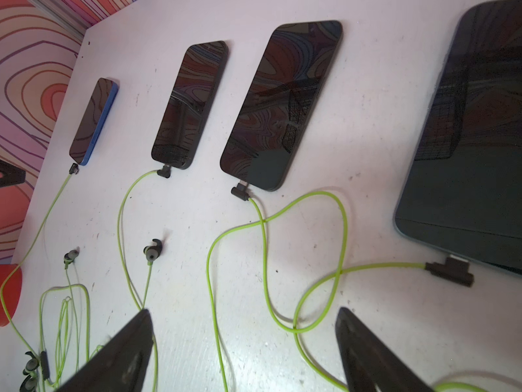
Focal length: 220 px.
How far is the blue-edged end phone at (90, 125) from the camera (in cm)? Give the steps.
Physical span ≈ 14.8 cm
Opposite edges: (75, 162), (109, 80)
Span in pixels = √((109 - 75)² + (162 - 80)²) = 89 px
Distance = focal length · physical span / span in pixels = 220 · 14.8 / 89 = 36.6 cm
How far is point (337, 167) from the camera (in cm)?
17.4
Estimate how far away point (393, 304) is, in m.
0.139
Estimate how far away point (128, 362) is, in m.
0.067
